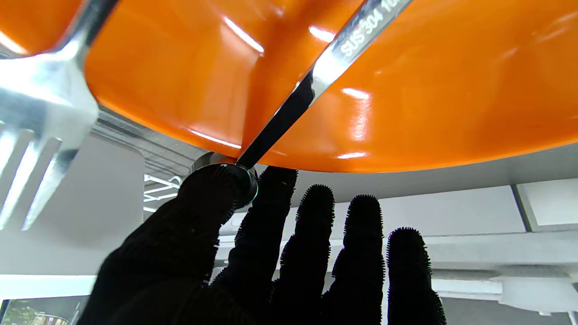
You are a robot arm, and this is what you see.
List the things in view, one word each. Fork, utensil, dish, fingers
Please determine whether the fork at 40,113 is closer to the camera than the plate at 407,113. Yes.
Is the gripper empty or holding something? Holding something
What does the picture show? Black gripper fingers hold a shiny metal utensil beside a glossy orange dish, with a metal fork at the left.
